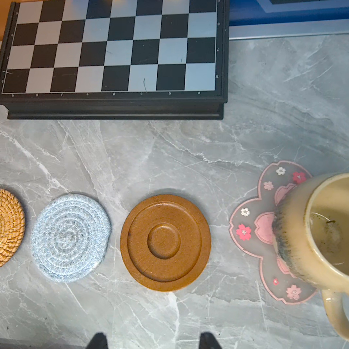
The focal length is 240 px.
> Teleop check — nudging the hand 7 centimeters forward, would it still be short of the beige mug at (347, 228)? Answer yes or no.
yes
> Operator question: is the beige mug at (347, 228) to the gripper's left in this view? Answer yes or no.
no
